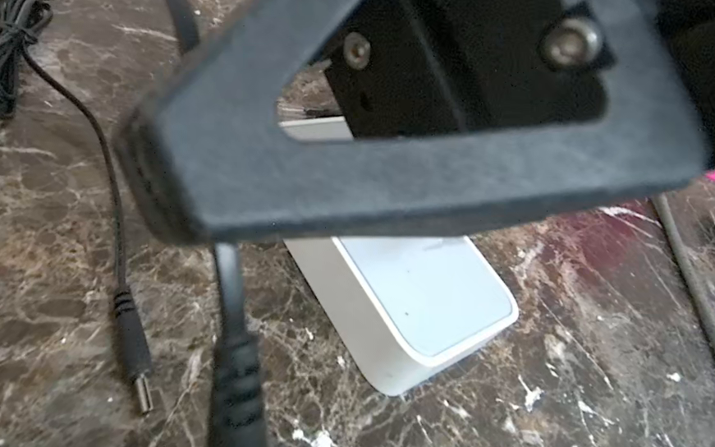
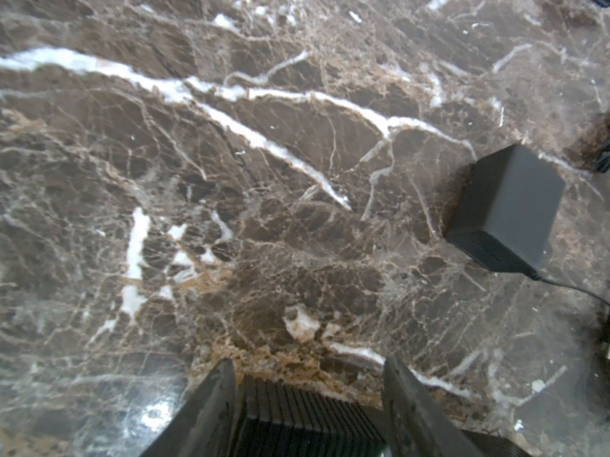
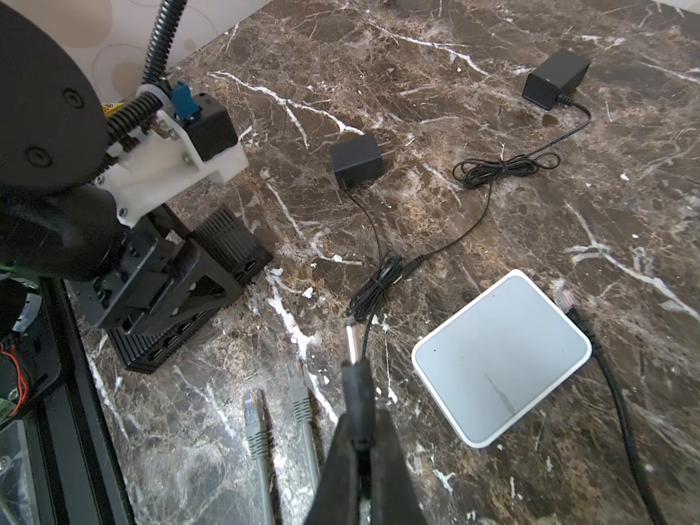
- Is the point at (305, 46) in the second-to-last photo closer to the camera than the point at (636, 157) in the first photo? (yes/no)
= no
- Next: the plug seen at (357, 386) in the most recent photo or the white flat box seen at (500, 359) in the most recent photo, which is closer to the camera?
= plug
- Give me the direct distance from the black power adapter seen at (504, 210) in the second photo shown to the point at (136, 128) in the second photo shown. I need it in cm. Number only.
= 16.2
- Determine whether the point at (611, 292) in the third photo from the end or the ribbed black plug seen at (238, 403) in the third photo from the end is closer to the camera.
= ribbed black plug seen at (238, 403) in the third photo from the end
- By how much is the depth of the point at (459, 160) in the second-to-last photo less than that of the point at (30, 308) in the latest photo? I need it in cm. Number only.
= 15.8
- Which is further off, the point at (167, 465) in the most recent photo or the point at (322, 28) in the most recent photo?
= point at (322, 28) in the most recent photo
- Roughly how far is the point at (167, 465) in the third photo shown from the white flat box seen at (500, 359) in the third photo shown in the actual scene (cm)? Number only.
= 25.7
